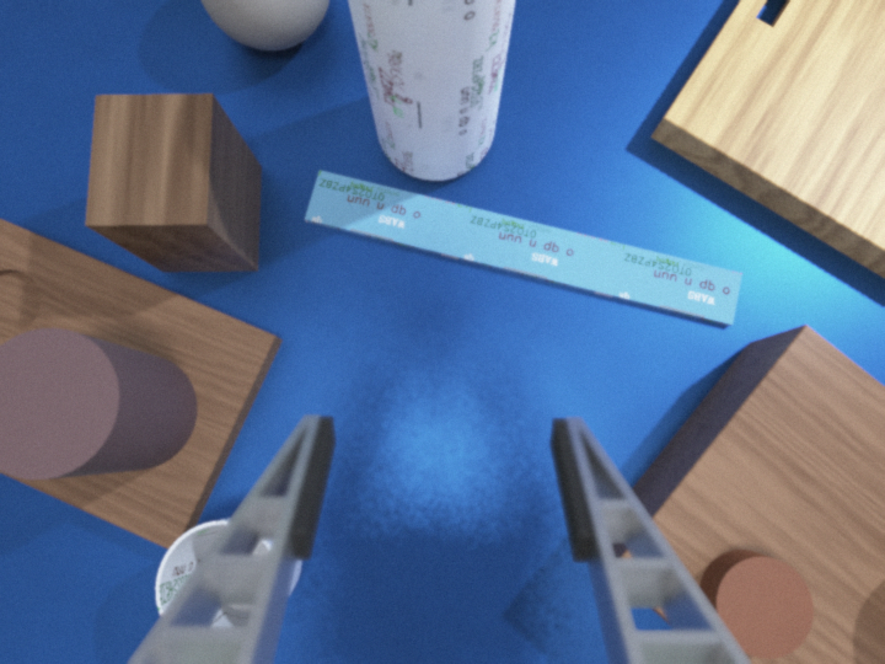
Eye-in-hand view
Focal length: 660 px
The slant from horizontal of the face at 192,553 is 86 deg.
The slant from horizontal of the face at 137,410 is 90 deg.
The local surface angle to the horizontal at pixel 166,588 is 88 deg.
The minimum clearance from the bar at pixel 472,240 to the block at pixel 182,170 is 21 mm.
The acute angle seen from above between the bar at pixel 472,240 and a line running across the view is 14 deg.
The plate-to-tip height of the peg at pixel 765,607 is 15 mm.
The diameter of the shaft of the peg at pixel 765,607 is 31 mm.
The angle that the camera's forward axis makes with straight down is 9 deg.
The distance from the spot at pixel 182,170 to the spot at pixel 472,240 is 121 mm.
